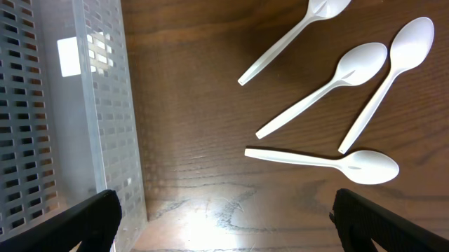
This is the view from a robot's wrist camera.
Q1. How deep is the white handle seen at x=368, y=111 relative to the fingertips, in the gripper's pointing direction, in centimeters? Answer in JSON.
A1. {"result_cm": 15.8}

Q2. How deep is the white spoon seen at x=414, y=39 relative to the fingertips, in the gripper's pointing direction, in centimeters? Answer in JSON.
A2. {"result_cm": 18.3}

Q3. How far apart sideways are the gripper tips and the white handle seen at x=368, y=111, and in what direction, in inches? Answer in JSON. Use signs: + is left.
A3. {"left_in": -6.2}

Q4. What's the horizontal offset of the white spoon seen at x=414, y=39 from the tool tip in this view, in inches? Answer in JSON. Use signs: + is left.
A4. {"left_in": -7.9}

